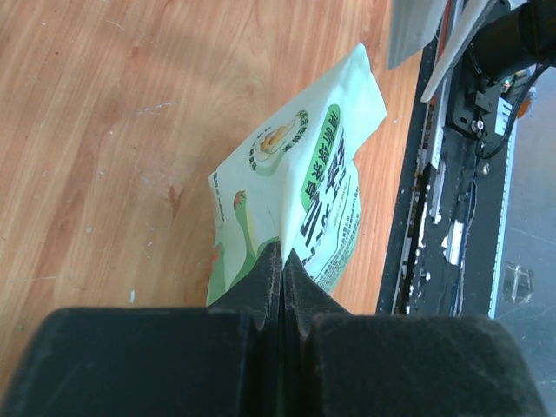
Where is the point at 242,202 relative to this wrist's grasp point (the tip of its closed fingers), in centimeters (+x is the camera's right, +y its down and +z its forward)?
(-1.8, -2.3, 1.2)

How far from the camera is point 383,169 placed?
0.334 metres

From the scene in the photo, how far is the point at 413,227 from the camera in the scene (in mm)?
360

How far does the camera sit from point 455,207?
0.373 metres

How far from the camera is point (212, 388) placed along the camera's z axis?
0.098 feet

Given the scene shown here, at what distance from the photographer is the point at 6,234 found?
209 mm

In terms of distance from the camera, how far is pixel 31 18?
22.2 cm

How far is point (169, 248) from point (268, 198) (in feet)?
0.430

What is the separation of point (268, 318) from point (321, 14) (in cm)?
32.4

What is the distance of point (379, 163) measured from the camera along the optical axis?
1.092ft

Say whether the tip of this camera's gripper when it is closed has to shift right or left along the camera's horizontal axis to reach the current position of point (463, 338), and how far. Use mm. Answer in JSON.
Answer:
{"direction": "right", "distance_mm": 18}

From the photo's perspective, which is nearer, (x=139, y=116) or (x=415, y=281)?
(x=139, y=116)

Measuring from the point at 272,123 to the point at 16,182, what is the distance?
0.171 meters

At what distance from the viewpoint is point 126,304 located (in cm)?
23.3

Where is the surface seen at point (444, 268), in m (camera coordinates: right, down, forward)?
(0.171, 0.061, 0.359)

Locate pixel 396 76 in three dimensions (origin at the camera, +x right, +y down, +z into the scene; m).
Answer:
(0.118, -0.141, 0.351)

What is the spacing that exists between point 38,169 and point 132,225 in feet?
0.221

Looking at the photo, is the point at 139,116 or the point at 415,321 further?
the point at 139,116

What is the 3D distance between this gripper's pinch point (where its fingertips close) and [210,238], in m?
0.124

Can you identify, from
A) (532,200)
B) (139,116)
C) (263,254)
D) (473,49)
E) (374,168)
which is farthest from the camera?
(532,200)

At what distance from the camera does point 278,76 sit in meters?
0.294

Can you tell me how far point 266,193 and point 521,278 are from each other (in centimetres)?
40.4

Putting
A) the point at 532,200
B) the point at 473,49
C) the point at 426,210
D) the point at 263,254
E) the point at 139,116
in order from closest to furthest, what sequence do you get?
the point at 263,254 → the point at 139,116 → the point at 426,210 → the point at 473,49 → the point at 532,200

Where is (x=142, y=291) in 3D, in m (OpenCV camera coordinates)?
(-0.099, 0.056, 0.238)

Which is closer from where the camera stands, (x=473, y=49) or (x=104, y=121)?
(x=104, y=121)

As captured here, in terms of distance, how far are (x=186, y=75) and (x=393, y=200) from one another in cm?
22.0

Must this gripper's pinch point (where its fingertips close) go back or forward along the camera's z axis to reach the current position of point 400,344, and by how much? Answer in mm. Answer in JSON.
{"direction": "back", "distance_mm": 117}
